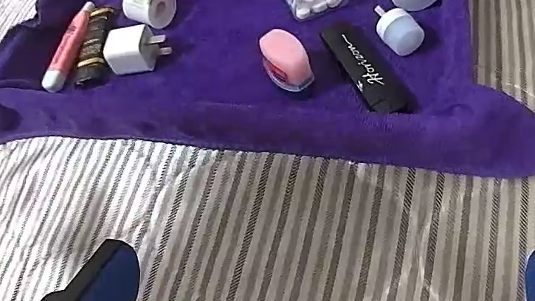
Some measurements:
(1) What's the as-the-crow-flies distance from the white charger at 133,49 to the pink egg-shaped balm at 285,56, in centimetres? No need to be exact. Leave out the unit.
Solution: 11
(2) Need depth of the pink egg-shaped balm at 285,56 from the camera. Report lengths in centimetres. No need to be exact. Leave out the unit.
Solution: 25
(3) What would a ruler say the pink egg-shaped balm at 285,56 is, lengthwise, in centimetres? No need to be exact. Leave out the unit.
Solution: 4
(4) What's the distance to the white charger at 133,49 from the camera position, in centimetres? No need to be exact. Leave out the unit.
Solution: 28
